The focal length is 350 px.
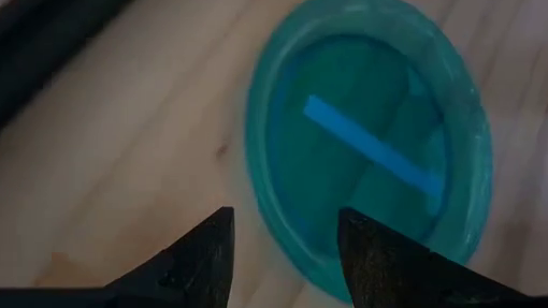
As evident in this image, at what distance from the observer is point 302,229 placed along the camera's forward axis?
152 mm

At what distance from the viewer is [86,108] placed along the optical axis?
11.8cm

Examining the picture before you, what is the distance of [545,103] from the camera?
27.7 centimetres

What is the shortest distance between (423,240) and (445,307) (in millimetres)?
146

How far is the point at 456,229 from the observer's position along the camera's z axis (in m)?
0.19

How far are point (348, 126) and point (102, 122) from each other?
111mm

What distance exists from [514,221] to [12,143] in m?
0.28

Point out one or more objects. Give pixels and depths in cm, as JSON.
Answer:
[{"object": "teal plate", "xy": [365, 173], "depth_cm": 17.7}]

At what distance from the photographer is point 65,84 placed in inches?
4.56

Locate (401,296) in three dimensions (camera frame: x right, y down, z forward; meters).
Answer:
(0.025, 0.029, 0.070)

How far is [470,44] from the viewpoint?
237 mm

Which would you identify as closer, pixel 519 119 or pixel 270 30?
pixel 270 30

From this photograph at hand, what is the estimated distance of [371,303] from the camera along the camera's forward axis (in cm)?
8.2

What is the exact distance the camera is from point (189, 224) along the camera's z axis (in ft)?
0.43

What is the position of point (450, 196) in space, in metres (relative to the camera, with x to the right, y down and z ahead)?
(0.102, 0.025, 0.203)

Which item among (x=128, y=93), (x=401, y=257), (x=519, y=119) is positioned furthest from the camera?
(x=519, y=119)

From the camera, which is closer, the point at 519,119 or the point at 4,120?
the point at 4,120

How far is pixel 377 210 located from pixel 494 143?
0.12m
